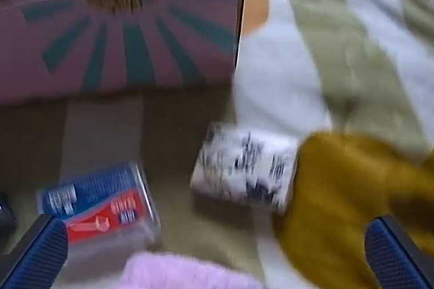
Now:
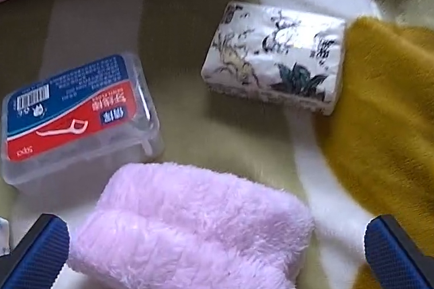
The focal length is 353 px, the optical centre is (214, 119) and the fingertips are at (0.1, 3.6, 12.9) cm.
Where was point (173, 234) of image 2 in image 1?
out of view
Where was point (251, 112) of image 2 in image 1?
[226, 210]
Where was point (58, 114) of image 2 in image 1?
[85, 213]
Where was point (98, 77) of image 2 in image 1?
[113, 184]
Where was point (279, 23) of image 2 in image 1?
[247, 147]
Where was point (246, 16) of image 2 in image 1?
[223, 138]
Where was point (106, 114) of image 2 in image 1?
[122, 216]
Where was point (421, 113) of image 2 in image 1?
[355, 210]
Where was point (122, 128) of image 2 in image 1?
[134, 226]
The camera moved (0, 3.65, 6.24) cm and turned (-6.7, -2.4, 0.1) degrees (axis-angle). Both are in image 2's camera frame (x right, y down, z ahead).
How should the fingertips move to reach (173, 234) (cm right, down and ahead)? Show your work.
In image 1: out of view, so can't triangulate
Depth ~ 10.7 cm
Right of the camera = (x - centre x) * depth / focal length = (173 - 214) * 10.7 / 353 = -1.2 cm
Down from the camera = (y - centre y) * depth / focal length = (234 - 119) * 10.7 / 353 = 3.5 cm
From the fingertips = (right, down, depth) - fingertips = (-1.2, 3.5, 10.7) - (0.1, 3.6, 12.9) = (-1.3, -0.1, -2.2) cm
Between the fingers? yes
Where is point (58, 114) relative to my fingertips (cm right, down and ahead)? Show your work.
In image 1: (85, 213)
Lens distortion: too large to triangulate
Depth ~ 15.1 cm
Right of the camera ~ -7.2 cm
Down from the camera ~ -0.2 cm
From the fingertips = (right, down, depth) - fingertips = (-7.2, -0.2, 15.1) - (0.1, 3.6, 12.9) = (-7.3, -3.8, 2.2) cm
Between the fingers? no
